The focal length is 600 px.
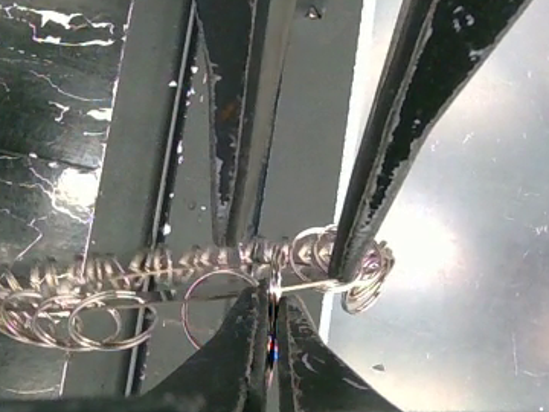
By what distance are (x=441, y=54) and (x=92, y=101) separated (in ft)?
0.929

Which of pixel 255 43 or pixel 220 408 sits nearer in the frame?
pixel 220 408

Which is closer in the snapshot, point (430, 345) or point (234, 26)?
point (234, 26)

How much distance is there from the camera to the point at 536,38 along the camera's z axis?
53.5 cm

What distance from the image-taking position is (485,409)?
0.491 meters

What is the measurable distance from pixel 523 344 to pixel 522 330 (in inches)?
0.48

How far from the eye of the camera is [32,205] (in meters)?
0.321

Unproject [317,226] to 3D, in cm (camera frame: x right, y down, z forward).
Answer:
(3.0, 1.4, 40.8)

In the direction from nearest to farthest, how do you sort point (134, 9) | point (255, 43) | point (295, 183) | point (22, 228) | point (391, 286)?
point (255, 43) < point (22, 228) < point (134, 9) < point (295, 183) < point (391, 286)

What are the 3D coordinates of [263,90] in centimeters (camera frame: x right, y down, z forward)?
(-0.2, -2.0, 10.7)

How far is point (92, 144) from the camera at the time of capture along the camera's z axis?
338mm

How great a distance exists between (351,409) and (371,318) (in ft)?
1.206

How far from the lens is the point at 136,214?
353 mm

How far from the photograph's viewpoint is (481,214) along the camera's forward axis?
1.620 feet

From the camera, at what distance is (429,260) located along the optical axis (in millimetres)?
462

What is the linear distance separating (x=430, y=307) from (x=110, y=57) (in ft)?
0.972

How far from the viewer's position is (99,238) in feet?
1.120

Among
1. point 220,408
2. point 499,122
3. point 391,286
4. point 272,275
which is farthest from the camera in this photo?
point 499,122

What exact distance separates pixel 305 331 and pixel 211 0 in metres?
0.058

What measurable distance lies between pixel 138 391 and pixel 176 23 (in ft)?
0.733

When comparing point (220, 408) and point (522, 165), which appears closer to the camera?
point (220, 408)

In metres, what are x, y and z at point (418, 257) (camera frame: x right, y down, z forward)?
(0.111, 0.040, 0.457)

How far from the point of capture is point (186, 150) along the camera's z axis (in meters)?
0.365
